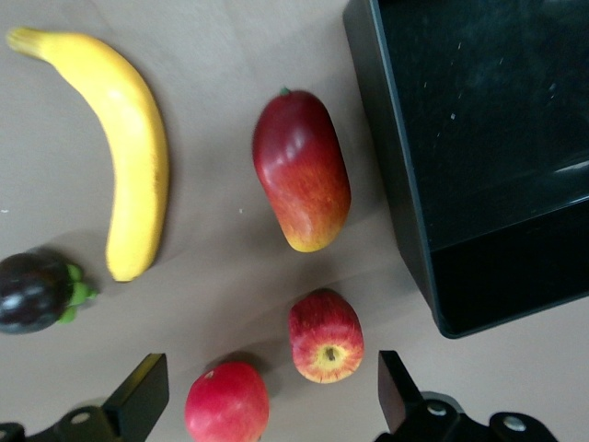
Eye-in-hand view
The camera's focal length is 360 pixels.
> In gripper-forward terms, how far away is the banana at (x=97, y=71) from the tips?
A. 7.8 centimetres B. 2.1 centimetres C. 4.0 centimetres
A
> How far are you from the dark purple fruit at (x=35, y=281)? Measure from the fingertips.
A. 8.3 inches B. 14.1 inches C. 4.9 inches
A
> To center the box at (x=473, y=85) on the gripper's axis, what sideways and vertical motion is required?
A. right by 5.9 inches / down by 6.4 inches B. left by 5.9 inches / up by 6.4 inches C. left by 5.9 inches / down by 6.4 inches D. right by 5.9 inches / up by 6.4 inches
D
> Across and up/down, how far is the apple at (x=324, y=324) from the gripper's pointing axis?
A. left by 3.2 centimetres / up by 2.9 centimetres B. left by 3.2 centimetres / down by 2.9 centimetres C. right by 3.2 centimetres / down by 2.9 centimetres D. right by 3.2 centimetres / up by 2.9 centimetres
C
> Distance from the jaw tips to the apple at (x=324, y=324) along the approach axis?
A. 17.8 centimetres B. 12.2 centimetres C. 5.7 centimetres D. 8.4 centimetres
B
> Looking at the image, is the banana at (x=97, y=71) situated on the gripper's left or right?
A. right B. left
B
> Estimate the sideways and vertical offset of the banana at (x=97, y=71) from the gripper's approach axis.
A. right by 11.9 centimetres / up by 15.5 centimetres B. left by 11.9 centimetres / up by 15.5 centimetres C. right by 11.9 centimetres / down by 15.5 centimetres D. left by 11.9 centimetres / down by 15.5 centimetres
B
